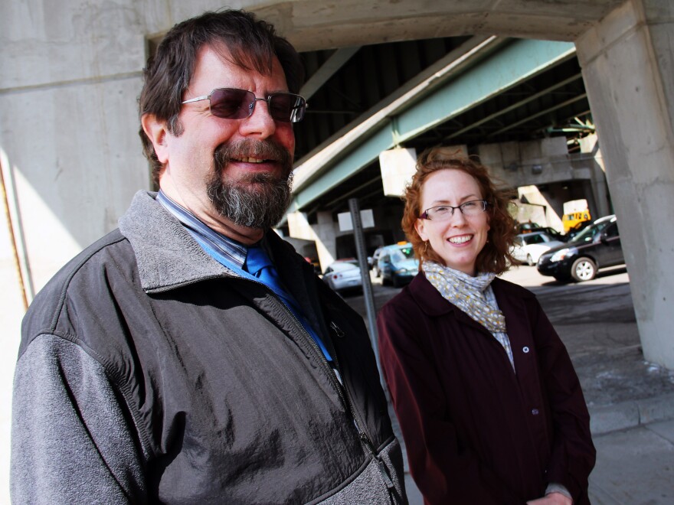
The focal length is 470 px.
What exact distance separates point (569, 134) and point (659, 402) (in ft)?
103

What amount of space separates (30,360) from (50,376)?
61mm

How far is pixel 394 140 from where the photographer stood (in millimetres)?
19359

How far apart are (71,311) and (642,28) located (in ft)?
18.7

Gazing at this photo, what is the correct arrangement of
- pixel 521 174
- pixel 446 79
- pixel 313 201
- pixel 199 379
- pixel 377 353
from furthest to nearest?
pixel 313 201 → pixel 521 174 → pixel 446 79 → pixel 377 353 → pixel 199 379

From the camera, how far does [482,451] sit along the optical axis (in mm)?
1883

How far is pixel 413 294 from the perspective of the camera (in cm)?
215

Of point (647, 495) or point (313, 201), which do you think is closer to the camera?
point (647, 495)

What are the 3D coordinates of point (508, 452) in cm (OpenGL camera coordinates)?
(68, -80, -187)

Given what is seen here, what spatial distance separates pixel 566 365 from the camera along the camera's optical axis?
2111mm

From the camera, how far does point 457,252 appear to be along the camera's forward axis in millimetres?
2193

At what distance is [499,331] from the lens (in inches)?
80.7

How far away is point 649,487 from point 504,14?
4380 millimetres

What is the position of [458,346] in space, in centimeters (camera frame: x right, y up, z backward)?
(52, -40, -199)

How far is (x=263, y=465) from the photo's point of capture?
1131 mm

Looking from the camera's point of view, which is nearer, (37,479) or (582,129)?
(37,479)

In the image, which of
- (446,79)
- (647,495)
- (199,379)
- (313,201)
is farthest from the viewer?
(313,201)

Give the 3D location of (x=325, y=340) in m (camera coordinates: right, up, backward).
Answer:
(-0.04, -0.28, -1.50)

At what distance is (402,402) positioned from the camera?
185 centimetres

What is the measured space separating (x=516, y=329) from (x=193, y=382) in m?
1.47

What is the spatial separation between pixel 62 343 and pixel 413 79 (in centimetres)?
865

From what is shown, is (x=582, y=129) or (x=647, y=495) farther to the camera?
(x=582, y=129)

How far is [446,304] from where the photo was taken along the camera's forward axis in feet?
6.73
